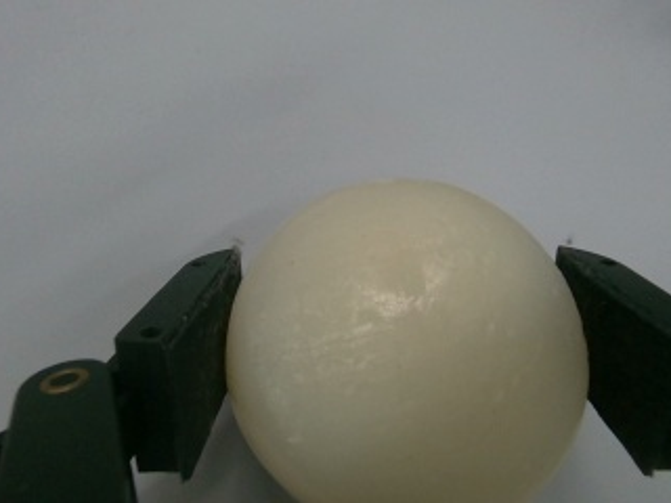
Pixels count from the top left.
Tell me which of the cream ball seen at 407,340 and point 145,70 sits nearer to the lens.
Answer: That's the cream ball seen at 407,340.
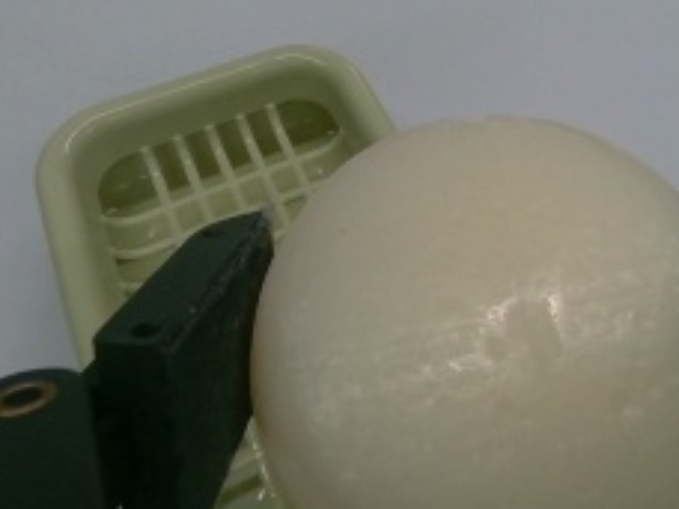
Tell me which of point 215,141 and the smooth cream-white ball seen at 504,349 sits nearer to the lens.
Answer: That's the smooth cream-white ball seen at 504,349.
